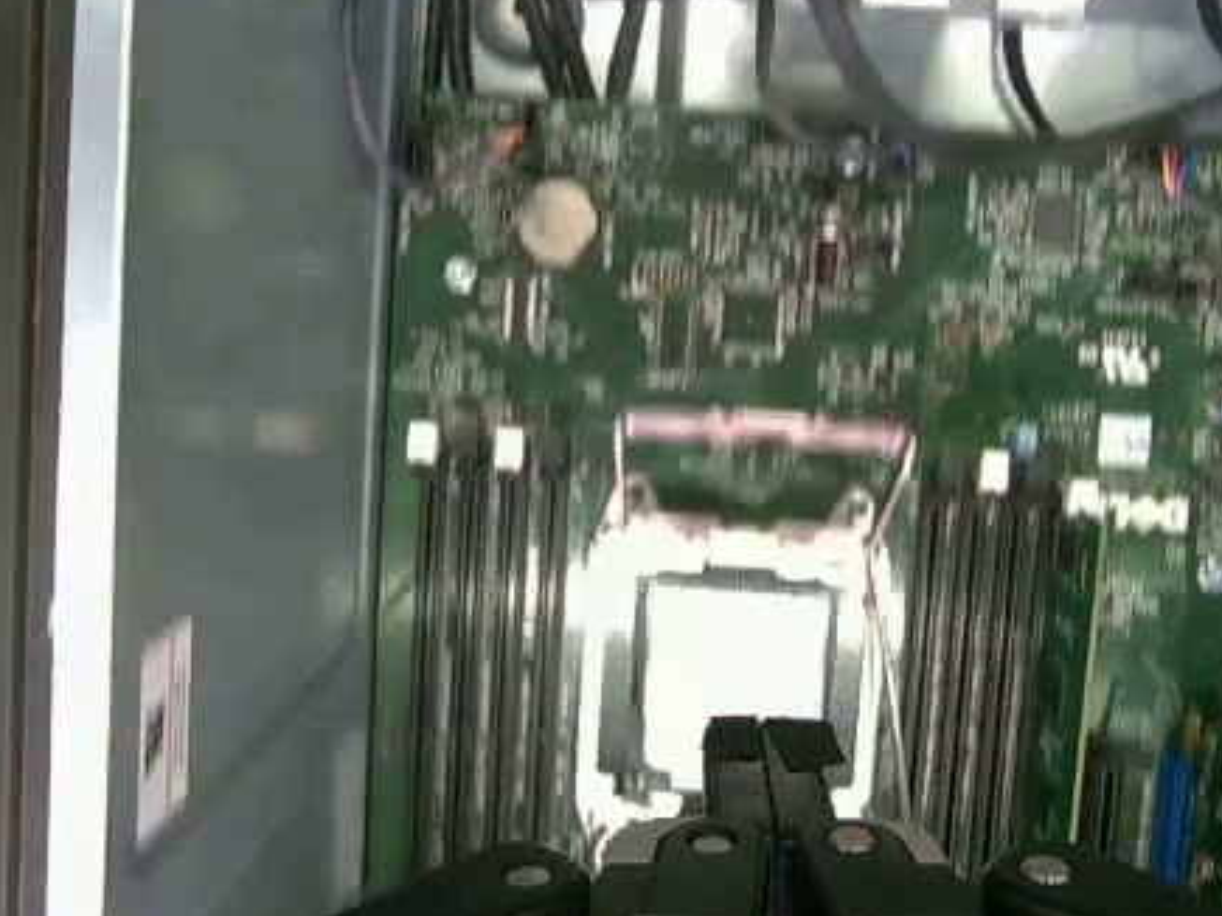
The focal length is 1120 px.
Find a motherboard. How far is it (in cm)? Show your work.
Pixel: (1136, 490)
Opposite edges: (979, 869), (1030, 149)
Size in pixels = sqrt((1030 - 979)^2 + (869 - 149)^2) = 722 px
True size: about 18.6 cm
Depth = focal length * true size / size in pixels = 1120 * 18.6 / 722 = 28.9 cm
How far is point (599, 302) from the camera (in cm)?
28.0
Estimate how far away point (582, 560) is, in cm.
28.3
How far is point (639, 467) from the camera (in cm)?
28.3
